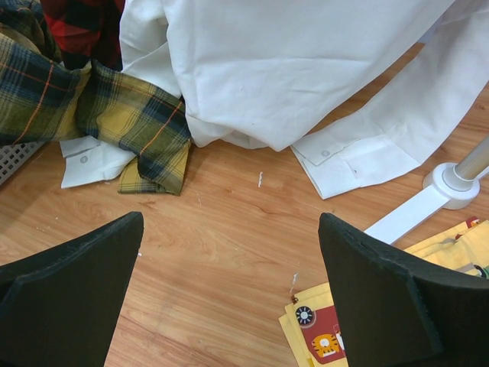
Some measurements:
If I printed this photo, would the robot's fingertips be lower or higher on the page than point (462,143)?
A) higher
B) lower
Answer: B) lower
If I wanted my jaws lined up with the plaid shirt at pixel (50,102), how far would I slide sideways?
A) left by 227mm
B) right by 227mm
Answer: A) left by 227mm
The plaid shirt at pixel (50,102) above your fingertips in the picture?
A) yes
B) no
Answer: A) yes
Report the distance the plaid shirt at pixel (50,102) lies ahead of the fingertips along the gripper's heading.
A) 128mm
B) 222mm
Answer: B) 222mm
